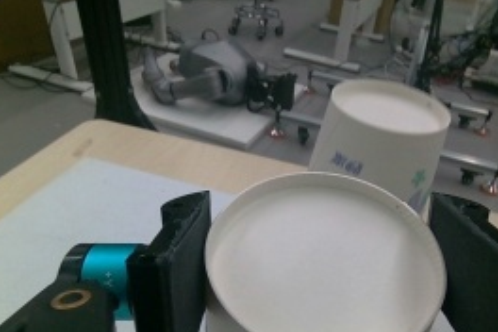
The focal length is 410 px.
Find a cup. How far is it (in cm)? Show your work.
Location: (325, 263)
Opposite edges: (208, 306), (434, 314)
Apparent size = √((434 − 208)² + (314 − 306)²) = 226 px
True size ≈ 4.6 cm
Distance = focal length × true size ÷ apparent size = 410 × 4.6 ÷ 226 = 8.3 cm
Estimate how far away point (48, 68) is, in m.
2.051
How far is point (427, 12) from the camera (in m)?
1.581
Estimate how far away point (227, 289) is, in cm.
8.6
